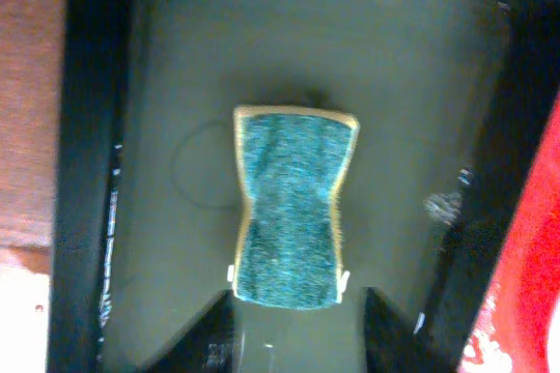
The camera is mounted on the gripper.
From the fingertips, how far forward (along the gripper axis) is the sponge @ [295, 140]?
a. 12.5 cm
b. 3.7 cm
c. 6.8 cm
c
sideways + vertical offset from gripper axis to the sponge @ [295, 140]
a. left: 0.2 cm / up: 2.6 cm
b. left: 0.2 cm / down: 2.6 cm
a
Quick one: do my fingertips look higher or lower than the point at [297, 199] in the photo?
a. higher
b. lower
b
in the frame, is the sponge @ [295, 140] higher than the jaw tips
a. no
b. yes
b
